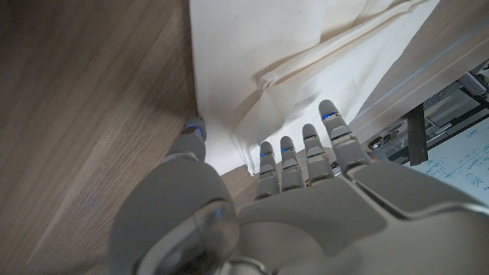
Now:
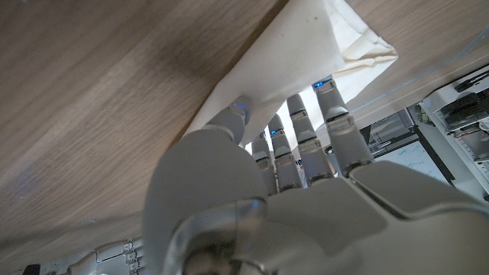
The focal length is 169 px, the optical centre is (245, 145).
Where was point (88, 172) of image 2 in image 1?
[134, 187]
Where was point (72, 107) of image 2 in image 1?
[114, 113]
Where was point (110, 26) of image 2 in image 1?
[137, 10]
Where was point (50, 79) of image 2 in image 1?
[92, 82]
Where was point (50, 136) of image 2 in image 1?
[99, 148]
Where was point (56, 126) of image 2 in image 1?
[103, 136]
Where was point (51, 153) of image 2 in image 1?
[102, 168]
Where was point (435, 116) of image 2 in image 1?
out of view
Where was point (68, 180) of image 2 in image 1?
[119, 198]
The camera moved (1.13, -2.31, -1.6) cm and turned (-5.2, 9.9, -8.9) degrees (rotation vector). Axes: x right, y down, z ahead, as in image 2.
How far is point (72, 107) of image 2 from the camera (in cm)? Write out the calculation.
In image 1: (114, 113)
Lens distortion: small
Corrected for the turn = (114, 113) rotated by (5.2, -9.9, 8.9) degrees = (64, 63)
Disparity in y = 63 - 107 = -44 px
Pixels from centre = 63 - 145 = -82 px
Depth = (focal length * move down - pixels from centre * move ahead) / disparity = (169 * (-2.31) - (-82) * (-1.6)) / (-44) = (-390.39 - 131.2) / (-44) = -521.59 / (-44) = 11.9 cm
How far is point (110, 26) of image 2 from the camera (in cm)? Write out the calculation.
In image 1: (137, 10)
Lens distortion: small, but non-square pixels can throw off triangulation
Estimated depth: about 8.6 cm
